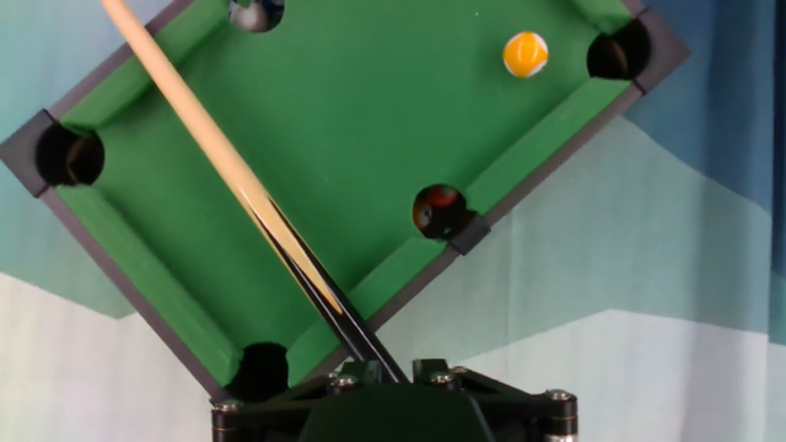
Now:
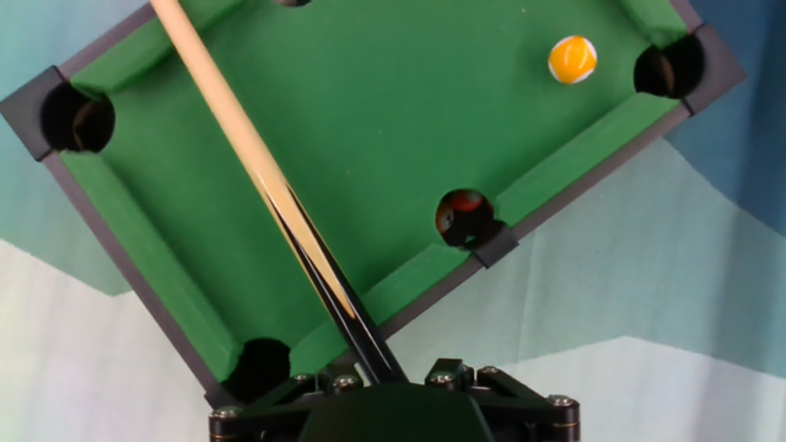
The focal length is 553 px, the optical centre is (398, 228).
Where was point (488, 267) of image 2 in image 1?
[464, 254]
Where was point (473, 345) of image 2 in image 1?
[463, 331]
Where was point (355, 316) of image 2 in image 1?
[343, 312]
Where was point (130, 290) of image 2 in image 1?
[133, 310]
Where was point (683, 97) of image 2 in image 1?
[634, 78]
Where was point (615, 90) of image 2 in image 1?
[570, 77]
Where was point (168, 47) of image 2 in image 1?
[148, 81]
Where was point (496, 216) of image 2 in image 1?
[468, 207]
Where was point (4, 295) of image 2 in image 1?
[17, 328]
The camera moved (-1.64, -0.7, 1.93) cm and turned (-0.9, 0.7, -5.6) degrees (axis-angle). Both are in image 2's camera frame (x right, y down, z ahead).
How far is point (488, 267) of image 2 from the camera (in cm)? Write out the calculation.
Match in image 1: (464, 254)
Lens distortion: small
With the camera's turn undone = (464, 254) rotated by (0.9, -0.7, 5.6) degrees = (455, 251)
Shift in x = 455 - 488 = -33 px
Pixels from centre = 455 - 398 = 57 px
Depth = (focal length · move right - pixels from centre · move ahead) / shift = (553 · (-1.64) - 57 · 1.93) / (-33) = (-906.92 - 110.01) / (-33) = -1016.93 / (-33) = 30.8 cm
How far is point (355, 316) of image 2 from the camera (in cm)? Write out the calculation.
Match in image 1: (343, 312)
Lens distortion: small
With the camera's turn undone = (343, 312) rotated by (0.9, -0.7, 5.6) degrees = (329, 297)
Shift in x = 329 - 355 = -26 px
Pixels from centre = 329 - 398 = -69 px
Depth = (focal length · move right - pixels from centre · move ahead) / shift = (553 · (-1.64) - (-69) · 1.93) / (-26) = (-906.92 - (-133.17)) / (-26) = -773.75 / (-26) = 29.8 cm
